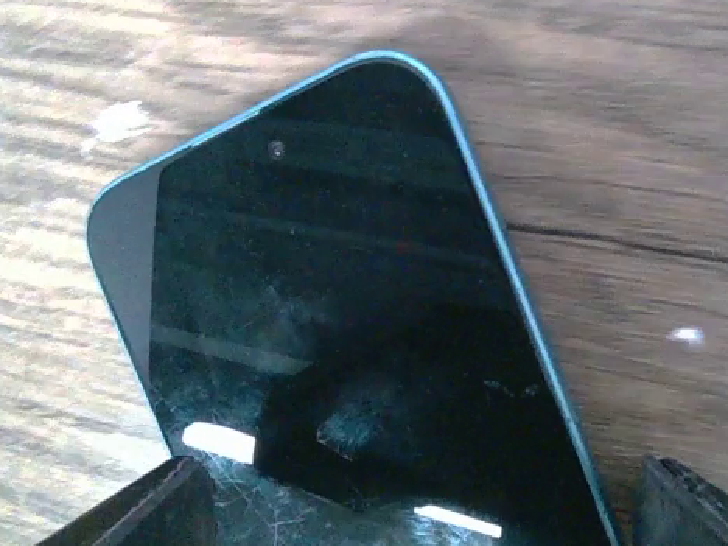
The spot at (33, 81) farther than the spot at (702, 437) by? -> 35 mm
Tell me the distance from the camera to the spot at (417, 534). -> 100 mm
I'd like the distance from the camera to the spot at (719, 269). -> 86 mm
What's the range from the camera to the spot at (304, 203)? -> 99 mm
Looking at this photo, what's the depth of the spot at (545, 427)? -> 91 mm
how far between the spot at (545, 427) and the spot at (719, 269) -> 35 mm
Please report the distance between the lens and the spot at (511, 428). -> 93 mm
